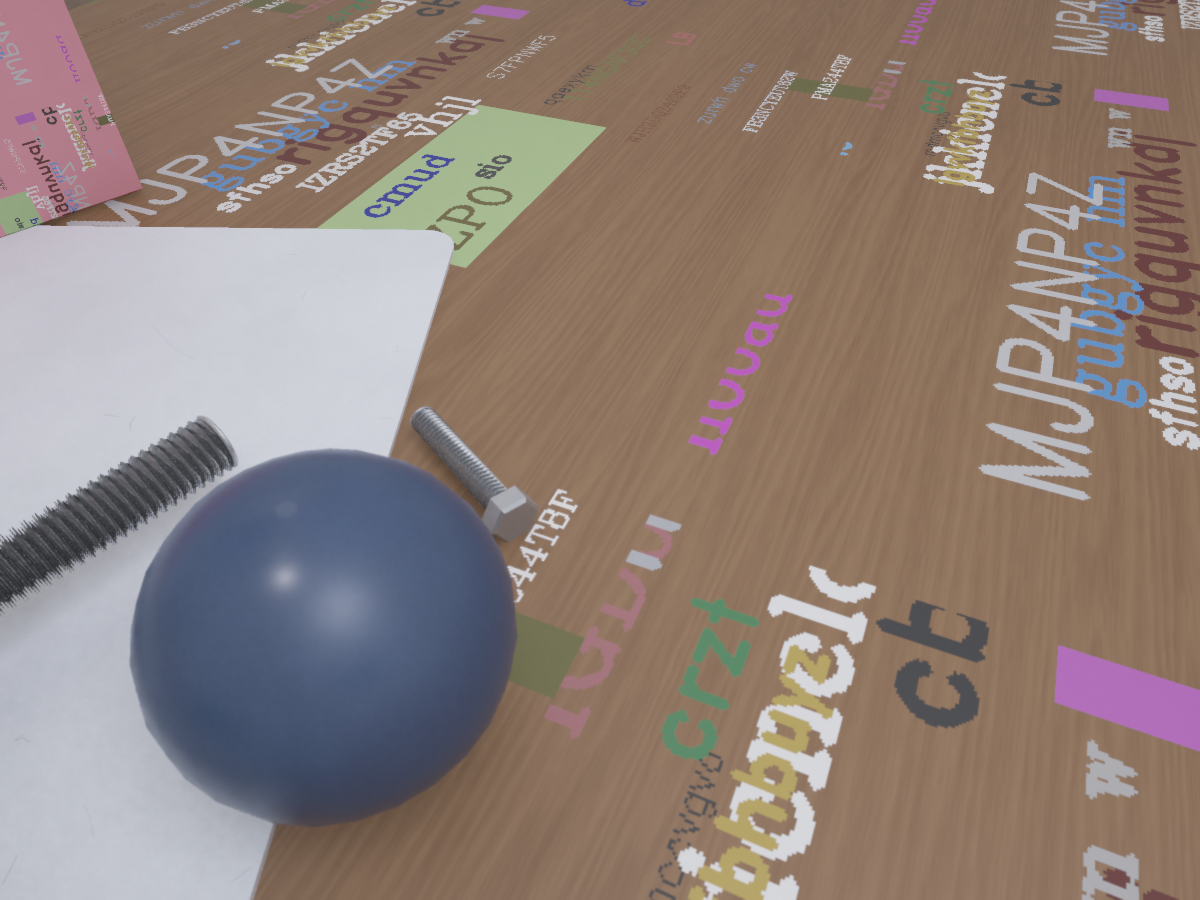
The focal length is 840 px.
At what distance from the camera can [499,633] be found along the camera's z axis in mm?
146

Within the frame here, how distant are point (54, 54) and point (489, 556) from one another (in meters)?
0.29

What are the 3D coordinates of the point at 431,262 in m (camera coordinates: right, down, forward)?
(-0.061, -0.068, 0.307)

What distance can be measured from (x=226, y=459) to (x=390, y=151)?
0.705 feet

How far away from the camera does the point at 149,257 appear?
12.29 inches

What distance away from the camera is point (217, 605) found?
0.12m

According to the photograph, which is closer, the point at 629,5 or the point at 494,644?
the point at 494,644

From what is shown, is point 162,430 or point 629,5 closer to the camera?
point 162,430

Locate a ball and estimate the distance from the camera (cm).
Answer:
[323,637], 12.5 cm

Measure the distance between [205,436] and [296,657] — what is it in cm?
10.4

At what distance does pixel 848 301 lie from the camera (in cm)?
29.0

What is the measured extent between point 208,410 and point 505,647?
0.494ft

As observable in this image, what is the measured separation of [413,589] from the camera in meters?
0.13

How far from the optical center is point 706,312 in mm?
286

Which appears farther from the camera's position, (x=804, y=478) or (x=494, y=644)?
(x=804, y=478)

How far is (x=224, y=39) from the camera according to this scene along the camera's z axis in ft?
1.58

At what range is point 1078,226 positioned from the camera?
1.061 ft

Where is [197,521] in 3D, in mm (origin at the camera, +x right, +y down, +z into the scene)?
(-65, 12, 137)
